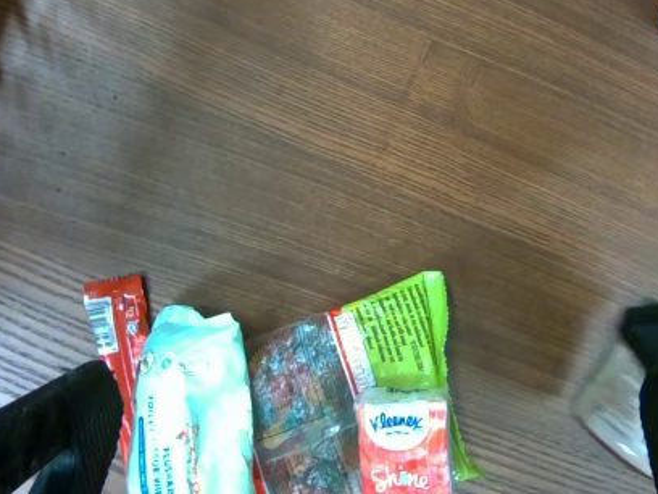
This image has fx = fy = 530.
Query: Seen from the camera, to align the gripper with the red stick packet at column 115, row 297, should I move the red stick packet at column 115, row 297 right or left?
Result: right
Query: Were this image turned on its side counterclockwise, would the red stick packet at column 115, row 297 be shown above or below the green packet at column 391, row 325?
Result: below
